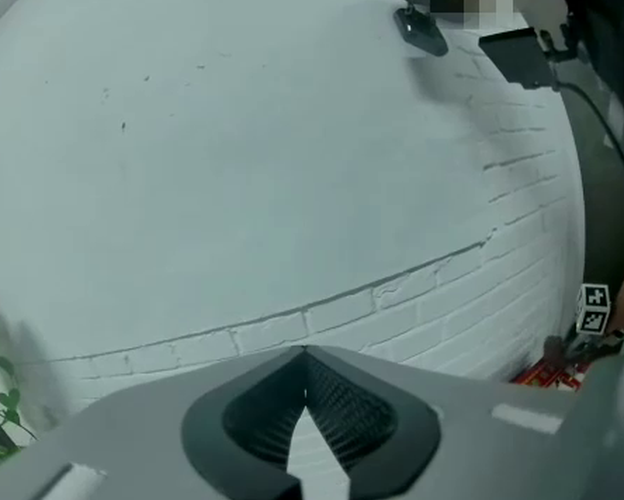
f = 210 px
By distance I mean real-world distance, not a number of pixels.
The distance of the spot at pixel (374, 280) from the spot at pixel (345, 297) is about 5.6 cm.
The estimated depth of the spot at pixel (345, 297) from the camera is 34.0 cm.
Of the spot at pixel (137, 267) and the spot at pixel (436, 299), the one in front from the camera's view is the spot at pixel (137, 267).
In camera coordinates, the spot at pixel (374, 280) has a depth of 33.9 cm.
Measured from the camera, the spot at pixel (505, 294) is 37.8 cm away.
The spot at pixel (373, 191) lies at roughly 31.5 cm from the camera.
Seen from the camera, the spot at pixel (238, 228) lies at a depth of 30.6 cm.
